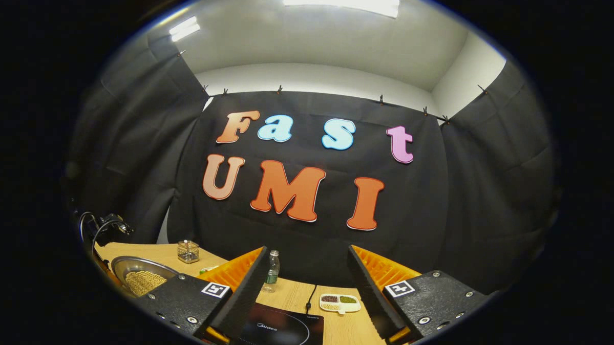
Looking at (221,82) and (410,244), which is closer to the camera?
(410,244)

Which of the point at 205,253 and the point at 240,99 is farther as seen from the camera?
the point at 240,99

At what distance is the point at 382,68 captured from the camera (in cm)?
175.7

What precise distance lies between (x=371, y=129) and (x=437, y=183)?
544 mm

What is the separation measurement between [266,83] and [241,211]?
6.517 feet

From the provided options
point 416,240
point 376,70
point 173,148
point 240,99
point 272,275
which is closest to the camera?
point 272,275

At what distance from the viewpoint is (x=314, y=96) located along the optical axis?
3.312 ft

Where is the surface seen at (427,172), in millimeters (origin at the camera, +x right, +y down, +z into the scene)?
(698, -4, 754)

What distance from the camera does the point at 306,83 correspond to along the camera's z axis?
6.138ft

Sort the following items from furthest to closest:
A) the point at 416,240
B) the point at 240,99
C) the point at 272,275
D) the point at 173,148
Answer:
the point at 240,99, the point at 173,148, the point at 416,240, the point at 272,275

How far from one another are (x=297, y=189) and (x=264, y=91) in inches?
35.15

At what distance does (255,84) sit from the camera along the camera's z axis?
1898 millimetres

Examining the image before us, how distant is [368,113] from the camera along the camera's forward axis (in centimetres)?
92.6

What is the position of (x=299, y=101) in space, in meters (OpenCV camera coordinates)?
(-0.052, -0.538, 0.998)

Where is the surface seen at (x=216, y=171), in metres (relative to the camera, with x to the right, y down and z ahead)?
(-0.538, -0.008, 0.863)

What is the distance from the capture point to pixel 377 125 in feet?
2.890

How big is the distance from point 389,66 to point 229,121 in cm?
232.3

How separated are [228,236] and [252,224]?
18.5cm

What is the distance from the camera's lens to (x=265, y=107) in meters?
1.000

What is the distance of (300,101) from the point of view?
997mm

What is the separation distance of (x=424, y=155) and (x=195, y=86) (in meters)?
1.741

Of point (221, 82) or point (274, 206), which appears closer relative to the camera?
point (274, 206)

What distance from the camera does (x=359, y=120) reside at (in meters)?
0.905
